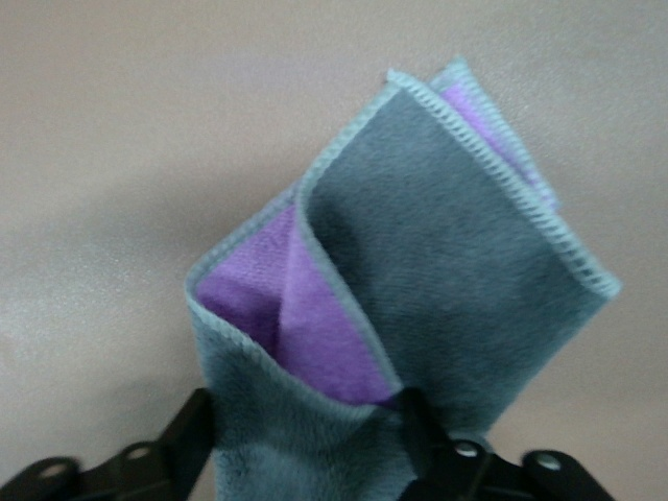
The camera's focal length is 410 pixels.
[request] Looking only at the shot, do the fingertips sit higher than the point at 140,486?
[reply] Yes.
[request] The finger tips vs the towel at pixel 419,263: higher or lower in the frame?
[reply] Lower.
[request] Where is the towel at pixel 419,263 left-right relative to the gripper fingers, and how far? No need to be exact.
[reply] 4cm to the right.
